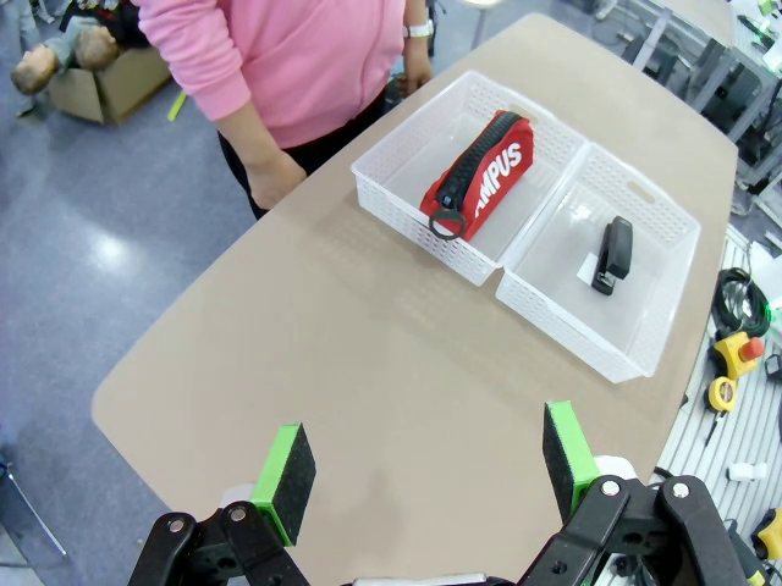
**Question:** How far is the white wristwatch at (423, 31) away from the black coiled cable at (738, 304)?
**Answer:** approx. 843 mm

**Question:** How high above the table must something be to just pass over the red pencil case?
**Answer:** approx. 105 mm

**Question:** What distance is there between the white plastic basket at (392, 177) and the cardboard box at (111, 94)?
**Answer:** approx. 1819 mm

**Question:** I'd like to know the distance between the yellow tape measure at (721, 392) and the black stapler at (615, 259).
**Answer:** approx. 384 mm

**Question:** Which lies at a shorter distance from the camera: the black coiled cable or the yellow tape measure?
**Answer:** the yellow tape measure

